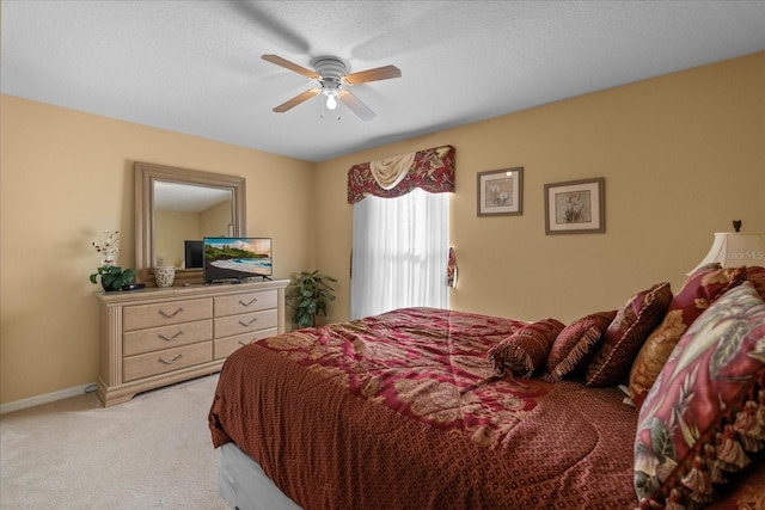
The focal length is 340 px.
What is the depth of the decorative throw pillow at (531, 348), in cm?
138.0
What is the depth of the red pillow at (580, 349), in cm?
131.9
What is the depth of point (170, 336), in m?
3.106
